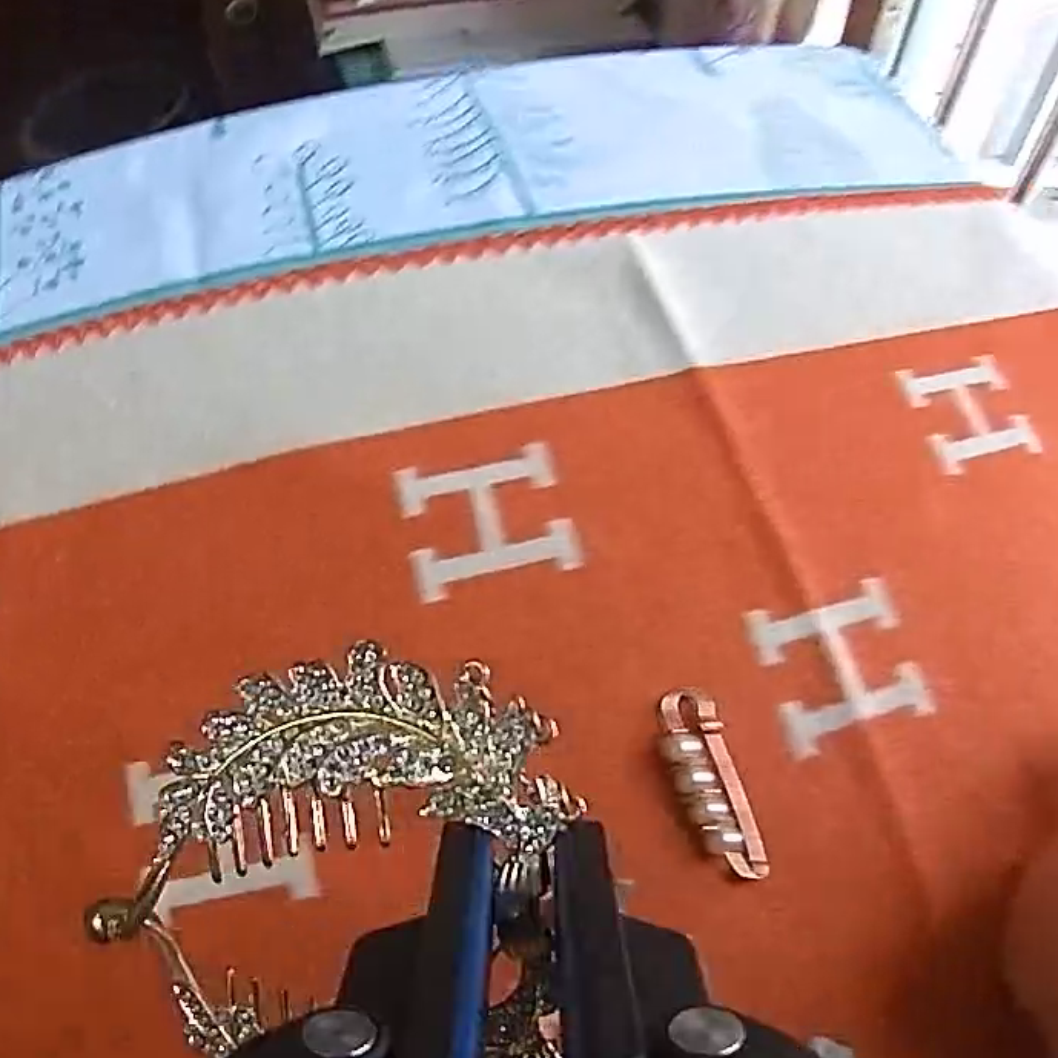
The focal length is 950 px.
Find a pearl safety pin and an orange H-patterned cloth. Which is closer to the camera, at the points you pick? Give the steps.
Pearl safety pin: pixel (708, 786), depth ≈ 23.3 cm
Orange H-patterned cloth: pixel (828, 467), depth ≈ 28.6 cm
Compare the depths: 23.3 < 28.6
Answer: pearl safety pin
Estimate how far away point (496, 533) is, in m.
0.27
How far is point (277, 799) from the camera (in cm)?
13.4
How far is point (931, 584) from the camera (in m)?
0.27
